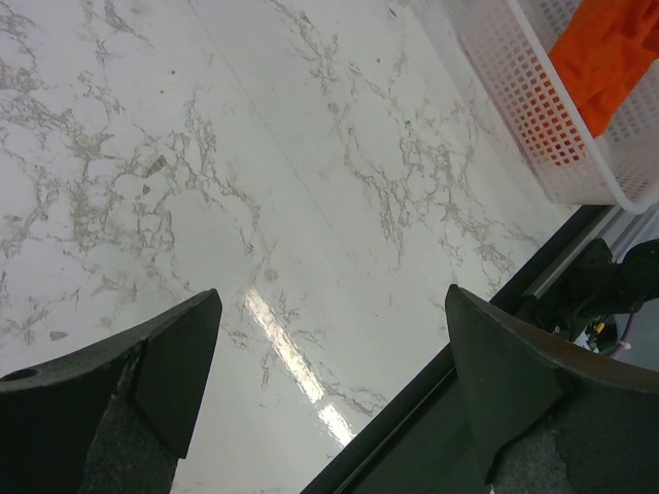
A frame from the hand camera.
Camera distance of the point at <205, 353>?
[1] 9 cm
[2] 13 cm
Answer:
[2] 13 cm
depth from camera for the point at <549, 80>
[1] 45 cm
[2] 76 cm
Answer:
[1] 45 cm
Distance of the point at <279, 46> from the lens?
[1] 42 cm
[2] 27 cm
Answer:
[1] 42 cm
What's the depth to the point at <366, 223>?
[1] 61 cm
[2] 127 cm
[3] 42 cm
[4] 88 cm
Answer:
[3] 42 cm
